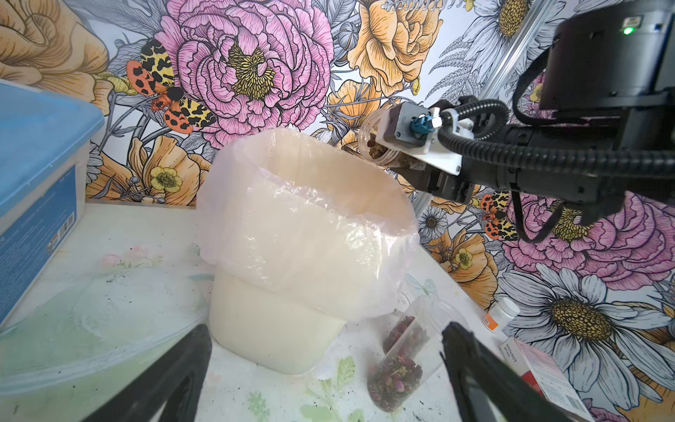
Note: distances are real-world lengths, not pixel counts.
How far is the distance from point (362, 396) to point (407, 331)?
0.12m

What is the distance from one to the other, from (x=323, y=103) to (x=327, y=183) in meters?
0.27

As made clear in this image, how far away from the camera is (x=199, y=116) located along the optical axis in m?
0.49

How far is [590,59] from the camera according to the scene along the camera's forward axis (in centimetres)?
16.6

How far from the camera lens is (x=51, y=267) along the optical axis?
0.33 meters

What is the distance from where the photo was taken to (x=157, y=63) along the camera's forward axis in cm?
41.2

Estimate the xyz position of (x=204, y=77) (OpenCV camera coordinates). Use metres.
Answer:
(-0.241, -0.227, 0.454)

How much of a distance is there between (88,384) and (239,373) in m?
0.15

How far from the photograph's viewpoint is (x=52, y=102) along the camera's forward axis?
0.32 m

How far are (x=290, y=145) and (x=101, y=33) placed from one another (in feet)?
1.08

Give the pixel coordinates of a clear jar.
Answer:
[374,140]

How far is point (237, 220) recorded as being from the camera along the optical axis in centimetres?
21.5

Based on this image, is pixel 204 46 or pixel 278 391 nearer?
pixel 278 391

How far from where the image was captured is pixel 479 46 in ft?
2.27

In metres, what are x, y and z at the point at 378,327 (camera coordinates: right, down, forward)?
(0.097, 0.233, 0.476)

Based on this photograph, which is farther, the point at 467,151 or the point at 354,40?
the point at 354,40

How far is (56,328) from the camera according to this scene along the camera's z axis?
11.03 inches

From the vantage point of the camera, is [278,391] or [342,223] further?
[278,391]
